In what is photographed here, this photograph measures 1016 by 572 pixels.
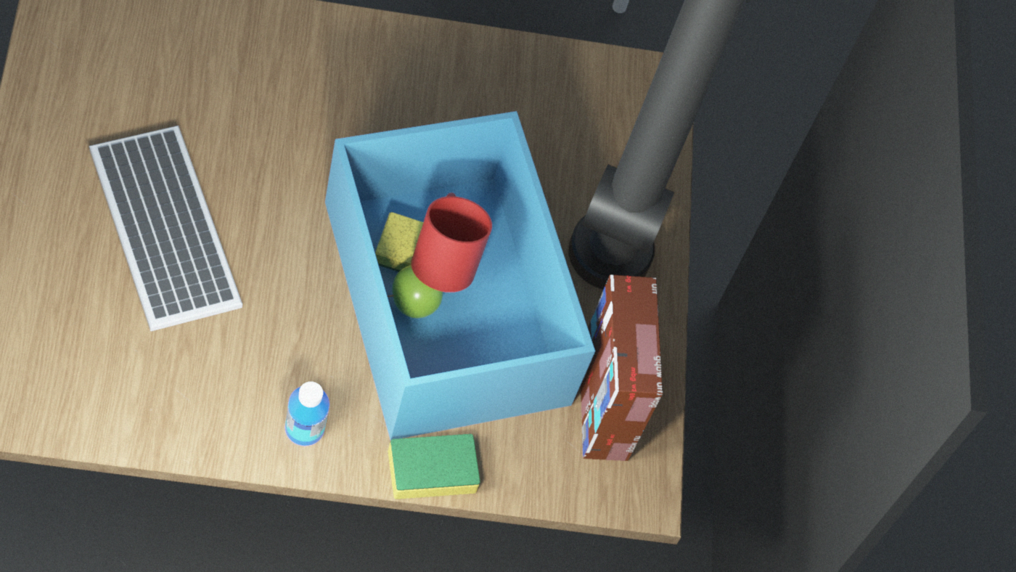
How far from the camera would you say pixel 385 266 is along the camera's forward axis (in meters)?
2.99

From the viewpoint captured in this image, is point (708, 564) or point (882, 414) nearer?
point (882, 414)

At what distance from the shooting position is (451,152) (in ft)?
9.81

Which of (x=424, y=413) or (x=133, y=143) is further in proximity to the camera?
(x=133, y=143)

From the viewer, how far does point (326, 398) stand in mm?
2800

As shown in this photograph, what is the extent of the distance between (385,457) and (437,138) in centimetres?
44.9

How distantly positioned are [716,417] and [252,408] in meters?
1.21

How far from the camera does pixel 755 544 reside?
11.211 feet

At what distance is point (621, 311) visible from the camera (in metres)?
2.78

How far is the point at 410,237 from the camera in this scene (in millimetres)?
2992

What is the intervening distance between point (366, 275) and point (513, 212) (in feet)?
0.93

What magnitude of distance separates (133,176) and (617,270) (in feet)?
2.28

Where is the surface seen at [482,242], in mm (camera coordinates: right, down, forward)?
(-34, -58, 2863)

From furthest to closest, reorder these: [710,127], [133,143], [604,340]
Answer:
[710,127] > [133,143] > [604,340]

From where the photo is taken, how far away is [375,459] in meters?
2.86

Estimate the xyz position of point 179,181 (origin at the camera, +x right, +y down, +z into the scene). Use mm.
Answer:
(-464, -147, 2999)

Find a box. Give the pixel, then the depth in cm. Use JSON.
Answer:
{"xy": [621, 369], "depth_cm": 273.6}

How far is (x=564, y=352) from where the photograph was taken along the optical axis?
279.0 cm

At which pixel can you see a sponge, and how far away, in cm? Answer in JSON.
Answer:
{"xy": [433, 466], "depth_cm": 283.0}
